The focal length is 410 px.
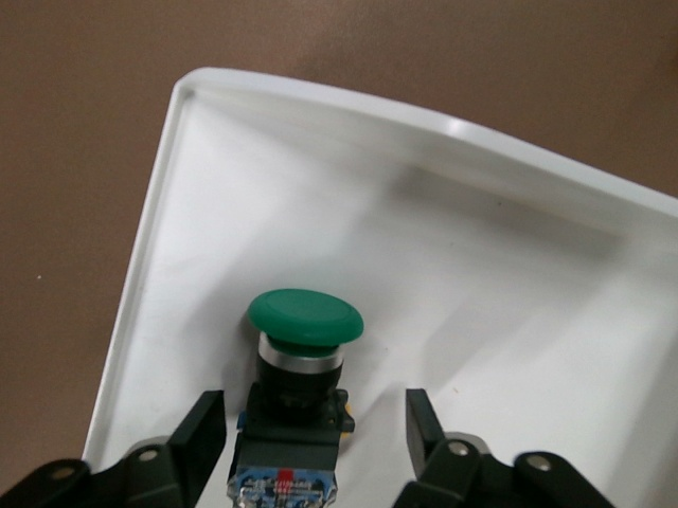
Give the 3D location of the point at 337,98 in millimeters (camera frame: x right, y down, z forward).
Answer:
(-1, -40, 103)

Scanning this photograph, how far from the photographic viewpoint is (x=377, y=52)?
218 millimetres

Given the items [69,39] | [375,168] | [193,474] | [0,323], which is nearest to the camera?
[193,474]

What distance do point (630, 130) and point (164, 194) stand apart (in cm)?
26.6

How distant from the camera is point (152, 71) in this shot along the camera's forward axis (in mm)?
204

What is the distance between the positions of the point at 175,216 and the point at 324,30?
0.13 meters

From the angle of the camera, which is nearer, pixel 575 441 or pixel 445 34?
pixel 575 441

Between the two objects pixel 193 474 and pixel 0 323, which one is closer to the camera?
pixel 193 474

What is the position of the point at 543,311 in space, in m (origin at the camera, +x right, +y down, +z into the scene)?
(0.091, 0.025, 0.184)

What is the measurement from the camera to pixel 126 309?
169 mm

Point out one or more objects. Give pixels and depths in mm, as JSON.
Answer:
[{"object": "drawer", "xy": [510, 243], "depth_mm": 176}]

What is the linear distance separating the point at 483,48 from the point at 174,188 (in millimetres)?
181

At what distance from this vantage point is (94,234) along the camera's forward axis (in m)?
0.21

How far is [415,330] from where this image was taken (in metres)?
0.18

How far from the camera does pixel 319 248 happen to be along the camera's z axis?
16.9 centimetres

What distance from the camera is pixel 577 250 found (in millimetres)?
180

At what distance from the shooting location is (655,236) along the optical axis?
0.17 m

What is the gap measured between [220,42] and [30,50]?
89mm
